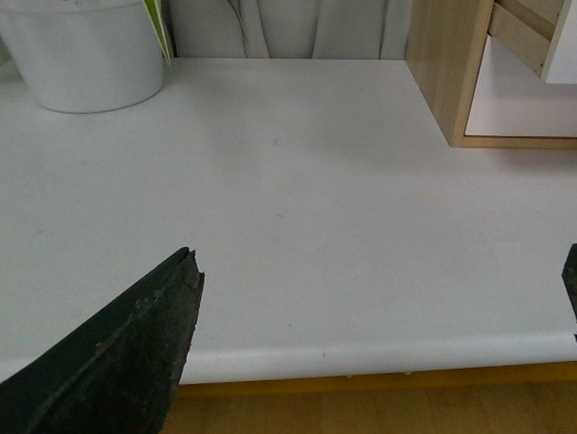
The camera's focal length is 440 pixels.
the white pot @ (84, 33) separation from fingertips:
441 millimetres
